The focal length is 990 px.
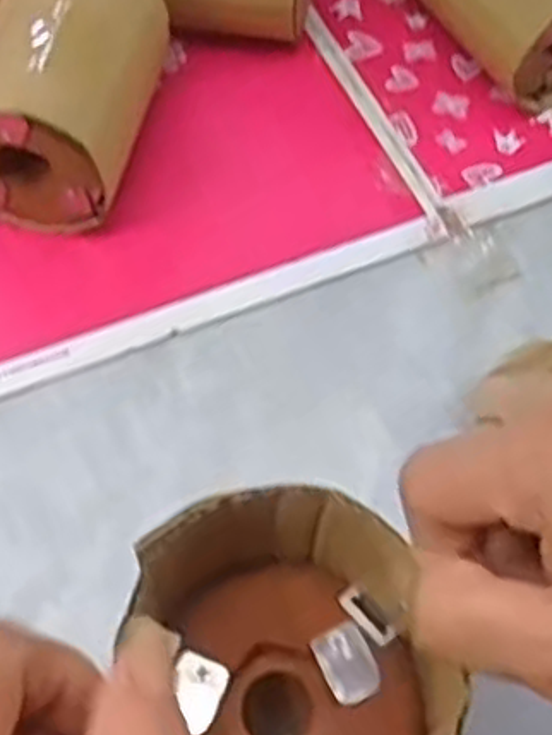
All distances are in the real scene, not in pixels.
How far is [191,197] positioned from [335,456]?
6.29 inches

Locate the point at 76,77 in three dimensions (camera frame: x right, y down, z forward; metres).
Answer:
(-0.088, -0.128, 0.428)

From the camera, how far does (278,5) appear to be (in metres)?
0.506

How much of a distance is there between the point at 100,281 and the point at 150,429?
0.091 metres

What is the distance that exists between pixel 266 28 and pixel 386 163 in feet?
0.319

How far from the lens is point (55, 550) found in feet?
1.346

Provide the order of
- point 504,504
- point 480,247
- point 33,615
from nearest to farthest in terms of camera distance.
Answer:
point 504,504
point 33,615
point 480,247

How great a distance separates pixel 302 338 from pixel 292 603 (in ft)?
0.588

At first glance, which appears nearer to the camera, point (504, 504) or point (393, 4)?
point (504, 504)

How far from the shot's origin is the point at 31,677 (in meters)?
0.204

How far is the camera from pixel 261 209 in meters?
0.498

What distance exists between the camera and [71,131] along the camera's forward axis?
16.46 inches

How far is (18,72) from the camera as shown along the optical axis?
42.2cm

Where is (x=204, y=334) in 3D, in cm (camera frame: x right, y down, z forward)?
(-3.3, -1.5, 45.5)

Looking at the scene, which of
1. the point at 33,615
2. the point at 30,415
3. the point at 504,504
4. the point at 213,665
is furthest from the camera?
the point at 30,415

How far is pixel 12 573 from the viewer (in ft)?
1.324

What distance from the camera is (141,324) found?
46.0 centimetres

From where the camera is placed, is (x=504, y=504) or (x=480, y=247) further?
(x=480, y=247)

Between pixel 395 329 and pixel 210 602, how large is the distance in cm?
20.3

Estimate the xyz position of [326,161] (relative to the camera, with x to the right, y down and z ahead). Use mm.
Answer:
(26, -107, 508)

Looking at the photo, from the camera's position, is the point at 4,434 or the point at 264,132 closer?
the point at 4,434

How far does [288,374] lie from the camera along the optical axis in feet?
1.463

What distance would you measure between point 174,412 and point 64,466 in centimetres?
5.2
